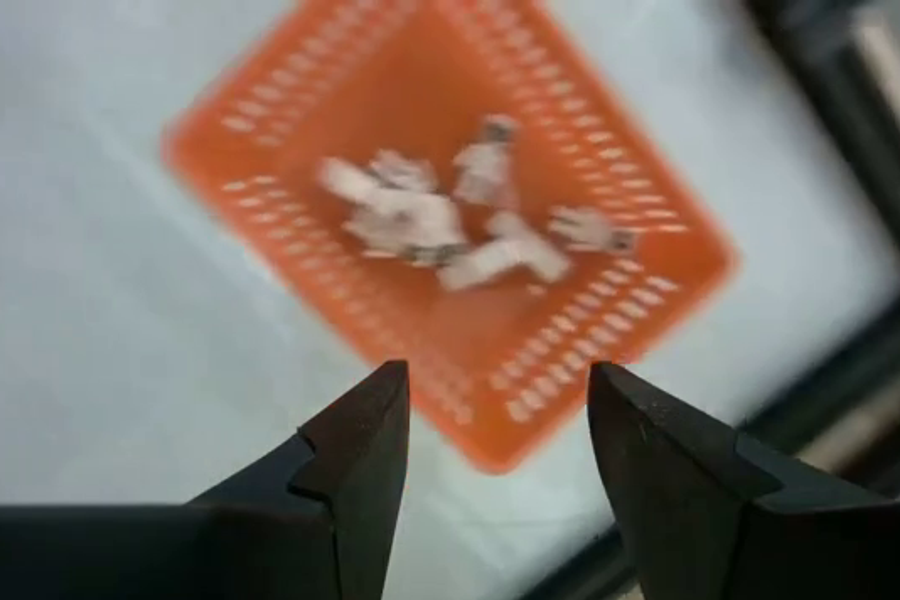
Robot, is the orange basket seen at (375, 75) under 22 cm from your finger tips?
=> yep
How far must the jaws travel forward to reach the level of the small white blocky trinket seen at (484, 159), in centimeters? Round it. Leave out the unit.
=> 12
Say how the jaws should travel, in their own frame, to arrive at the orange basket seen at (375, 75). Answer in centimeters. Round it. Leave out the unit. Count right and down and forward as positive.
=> -4, -6, 13
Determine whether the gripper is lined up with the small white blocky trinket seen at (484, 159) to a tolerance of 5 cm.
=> yep
